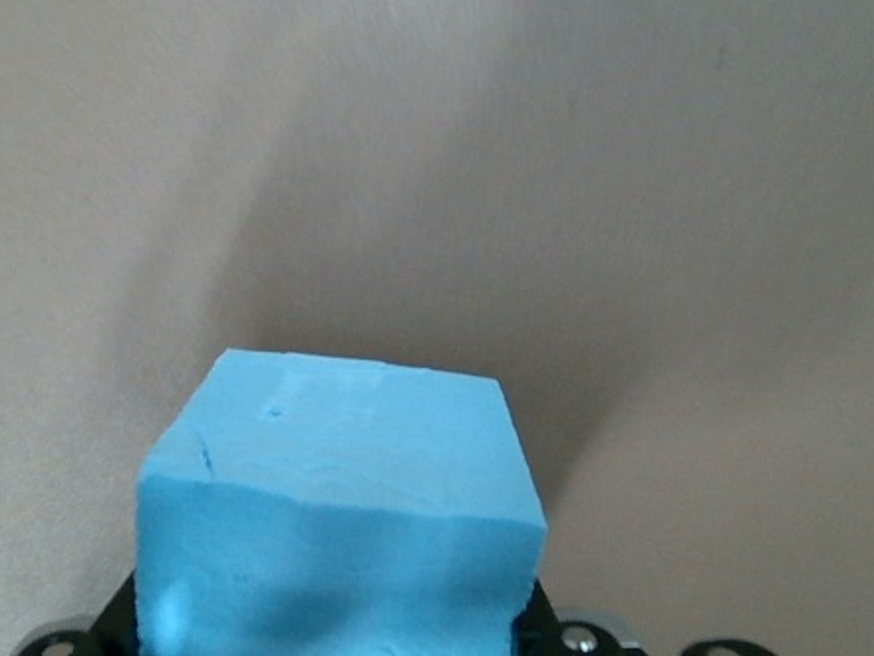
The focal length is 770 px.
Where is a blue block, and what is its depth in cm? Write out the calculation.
Pixel: (340, 529)
Opposite edges: (138, 553), (539, 553)
Apparent span = 539 − 138 = 401 px
Physical span ≈ 5.8 cm
Depth = focal length × physical span / apparent span = 770 × 5.8 / 401 = 11.1 cm
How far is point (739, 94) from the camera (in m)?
0.175
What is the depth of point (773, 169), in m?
0.177
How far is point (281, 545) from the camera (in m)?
0.110
